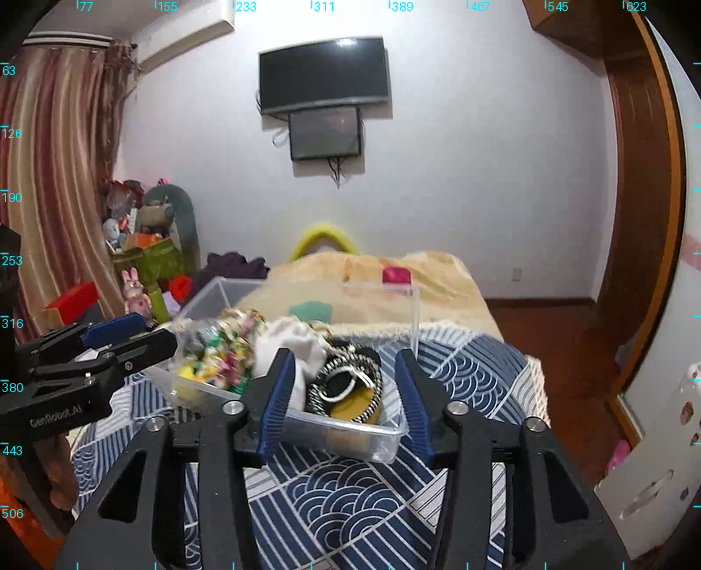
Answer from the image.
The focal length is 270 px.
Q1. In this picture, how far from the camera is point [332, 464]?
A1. 19.3 cm, roughly.

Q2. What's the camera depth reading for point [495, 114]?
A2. It's about 114.2 cm away.

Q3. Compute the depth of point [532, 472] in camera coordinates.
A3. 4.6 cm.

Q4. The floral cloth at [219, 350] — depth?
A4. 22.6 cm from the camera.

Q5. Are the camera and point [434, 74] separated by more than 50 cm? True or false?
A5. true

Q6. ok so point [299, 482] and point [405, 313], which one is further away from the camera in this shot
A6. Looks like point [405, 313].

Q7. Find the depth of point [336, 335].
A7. Depth: 32.7 cm.

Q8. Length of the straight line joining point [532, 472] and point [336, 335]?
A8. Straight line: 28.7 cm.

